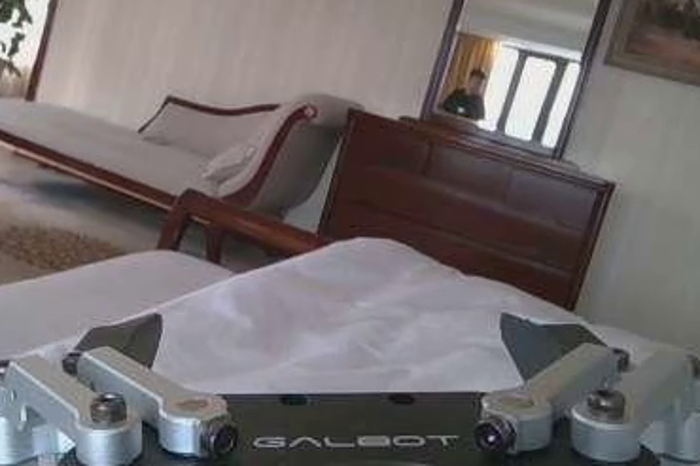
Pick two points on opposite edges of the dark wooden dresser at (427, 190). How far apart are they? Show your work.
Physical size ≈ 112.4 cm
Opposite edges: (335, 165), (596, 238)
Size in the image = sqrt((596 - 335)^2 + (238 - 165)^2) = 271 px
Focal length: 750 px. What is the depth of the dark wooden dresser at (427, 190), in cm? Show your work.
Depth = focal length * physical size / size in the image = 750 * 112.4 / 271 = 311.1 cm
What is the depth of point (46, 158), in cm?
360.6
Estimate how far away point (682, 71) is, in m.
3.252
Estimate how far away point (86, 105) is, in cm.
433.2
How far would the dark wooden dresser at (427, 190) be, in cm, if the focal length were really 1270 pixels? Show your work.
Depth = focal length * physical size / size in the image = 1270 * 112.4 / 271 = 526.7 cm
